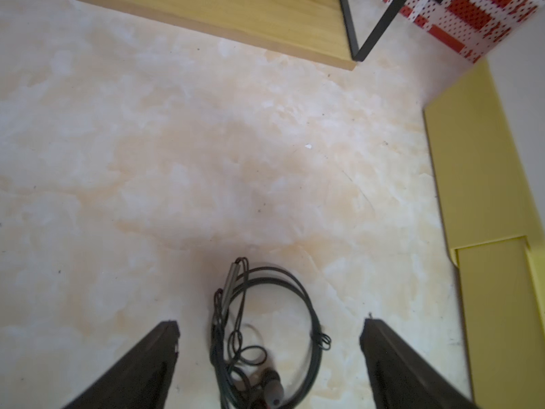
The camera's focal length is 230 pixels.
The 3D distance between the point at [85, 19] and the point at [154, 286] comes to 22.8 centimeters.
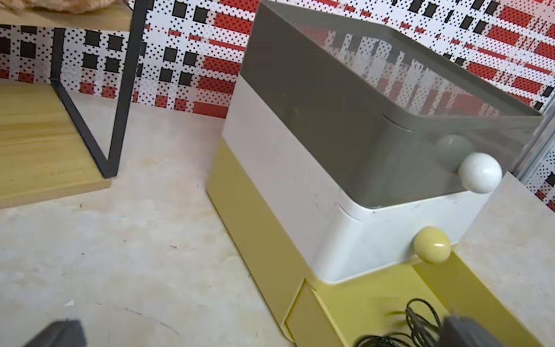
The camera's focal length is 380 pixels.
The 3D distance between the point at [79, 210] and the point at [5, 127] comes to 13.2 centimeters.
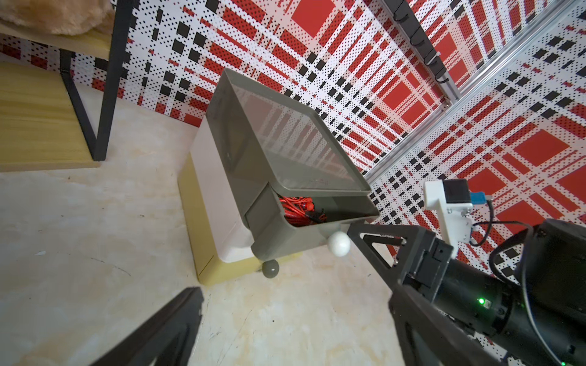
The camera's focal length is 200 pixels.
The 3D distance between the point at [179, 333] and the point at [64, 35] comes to 27.7 centimeters.
